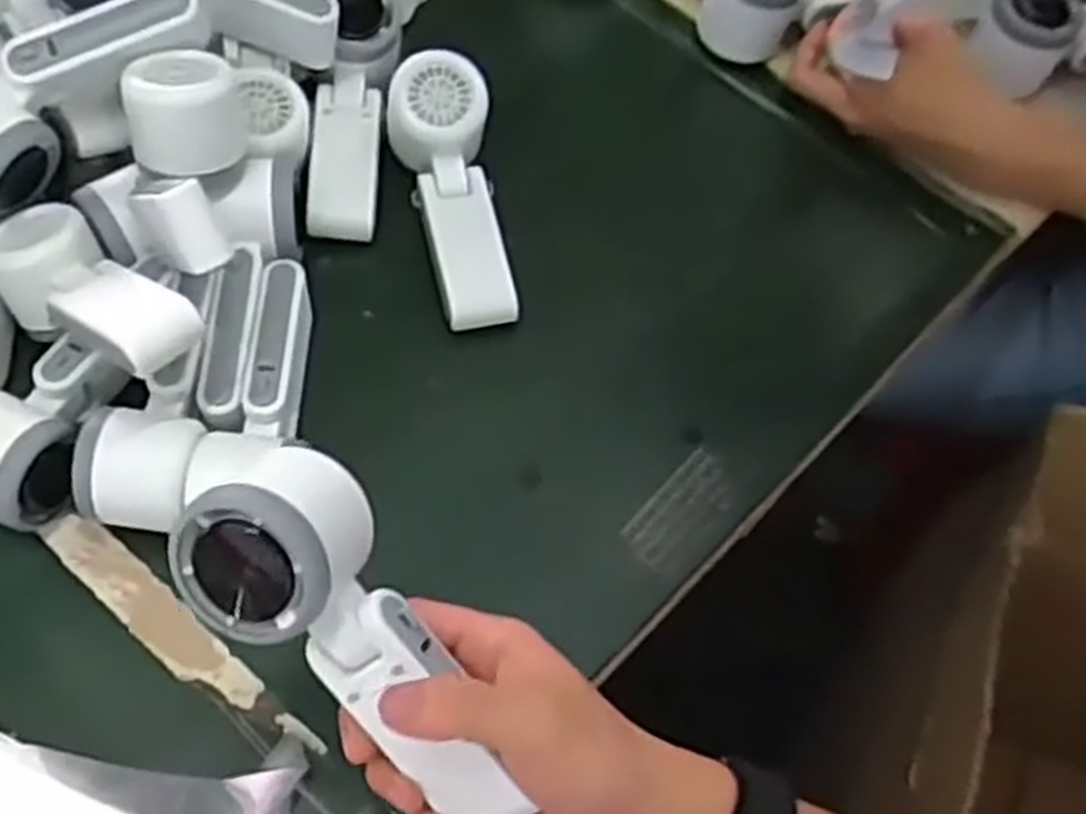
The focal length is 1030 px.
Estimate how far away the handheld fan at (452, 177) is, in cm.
60.5
